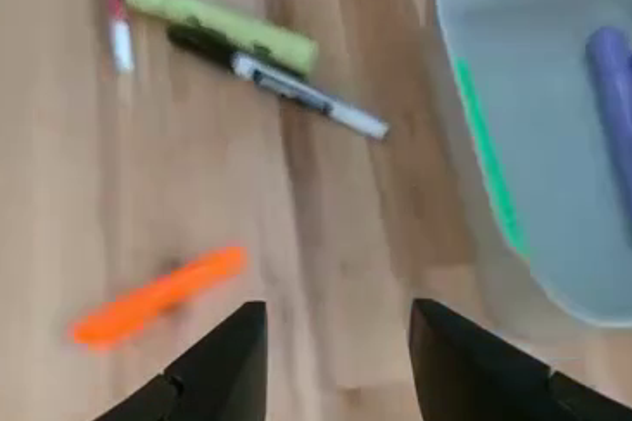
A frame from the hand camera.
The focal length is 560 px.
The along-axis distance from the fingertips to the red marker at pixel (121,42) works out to 23.7 cm.
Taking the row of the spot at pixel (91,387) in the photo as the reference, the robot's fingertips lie above it.
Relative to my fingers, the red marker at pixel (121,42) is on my left.
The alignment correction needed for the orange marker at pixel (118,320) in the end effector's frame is 9.1 cm to the left and 7.7 cm down.
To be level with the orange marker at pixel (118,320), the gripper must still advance 13.3 cm.
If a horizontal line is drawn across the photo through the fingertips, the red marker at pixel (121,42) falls above it.
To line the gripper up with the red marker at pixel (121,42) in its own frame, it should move 10.7 cm to the left and 4.3 cm up.
